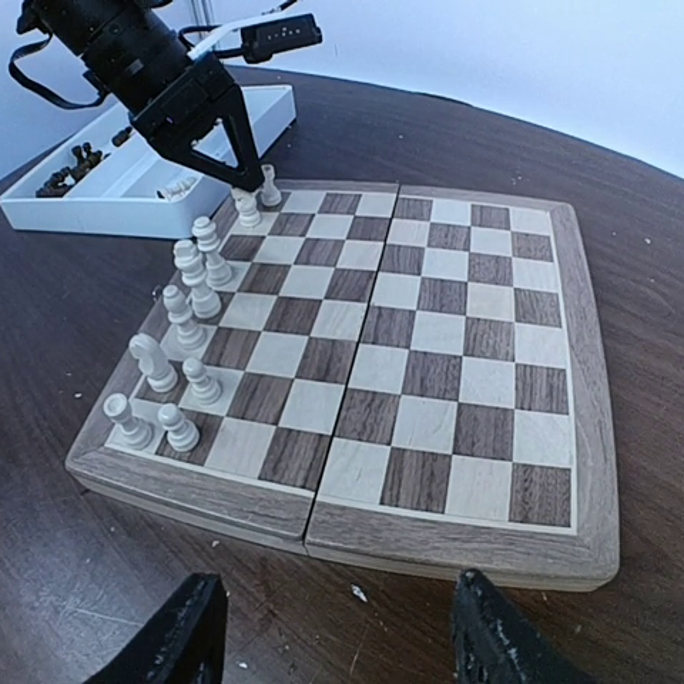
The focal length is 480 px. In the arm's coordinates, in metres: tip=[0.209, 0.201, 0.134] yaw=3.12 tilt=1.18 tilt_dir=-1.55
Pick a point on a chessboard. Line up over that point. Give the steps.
Chessboard: at (411, 419)
Where the gripper would land: (365, 655)
Offset right in the picture ≈ 0.030 m
Offset up in the picture ≈ 0.109 m
Picture right, in the arm's axes = (cos(yaw), sin(yaw)) = (cos(3.12), sin(3.12)) = (-1.000, 0.022)
Picture up, in the arm's axes = (-sin(yaw), cos(yaw)) = (-0.022, -1.000)
Move = offset right × picture right + offset up × picture up = 0.030 × (-1.000, 0.022) + 0.109 × (-0.022, -1.000) = (-0.032, -0.108) m
New position = tip + move = (0.209, 0.201) + (-0.032, -0.108) = (0.177, 0.093) m
Length of the move = √((-0.032)² + (-0.108)²) = 0.113 m
Lined up before moving (within 0.02 m)? 0.113 ≥ 0.02, so no
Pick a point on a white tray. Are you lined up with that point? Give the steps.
White tray: at (113, 203)
Where the gripper would land: (365, 655)
Offset right in the picture ≈ -0.201 m
Offset up in the picture ≈ 0.337 m
Picture right, in the arm's axes = (cos(yaw), sin(yaw)) = (cos(3.12), sin(3.12)) = (-1.000, 0.022)
Picture up, in the arm's axes = (-sin(yaw), cos(yaw)) = (-0.022, -1.000)
Move = offset right × picture right + offset up × picture up = -0.201 × (-1.000, 0.022) + 0.337 × (-0.022, -1.000) = (0.194, -0.341) m
New position = tip + move = (0.209, 0.201) + (0.194, -0.341) = (0.403, -0.140) m
Length of the move = √(0.194² + (-0.341)²) = 0.392 m
Lined up (within 0.02 m)? 0.392 ≥ 0.02, so no
